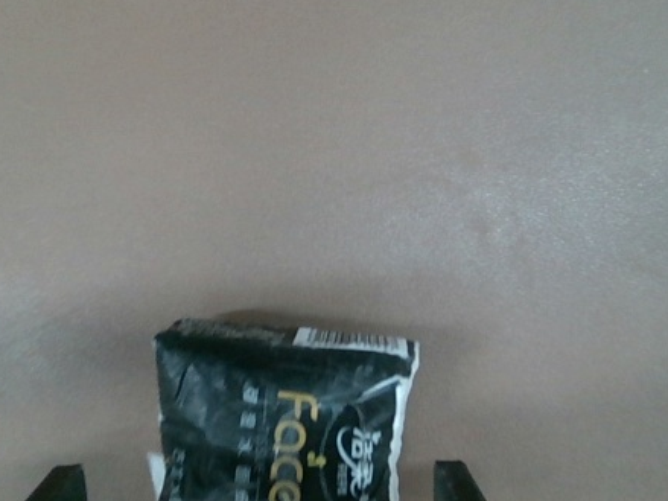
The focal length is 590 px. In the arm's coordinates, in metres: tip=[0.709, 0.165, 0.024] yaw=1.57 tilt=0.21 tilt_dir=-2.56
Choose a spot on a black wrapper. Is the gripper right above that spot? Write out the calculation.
Black wrapper: pixel (283, 428)
Spot straight below the gripper: (261, 474)
Offset right in the picture ≈ 0.007 m
Offset up in the picture ≈ 0.013 m
Picture right, in the arm's axes = (cos(yaw), sin(yaw)) = (cos(1.57), sin(1.57)) = (0.001, 1.000)
Picture up, in the arm's axes = (-sin(yaw), cos(yaw)) = (-1.000, 0.001)
Move = offset right × picture right + offset up × picture up = 0.007 × (0.001, 1.000) + 0.013 × (-1.000, 0.001) = (-0.013, 0.007) m
Target = tip + move = (0.709, 0.165) + (-0.013, 0.007) = (0.696, 0.172) m
Distance to move = √((-0.013)² + 0.007²) = 0.015 m
Lined up (within 0.02 m)? 0.015 < 0.02, so yes
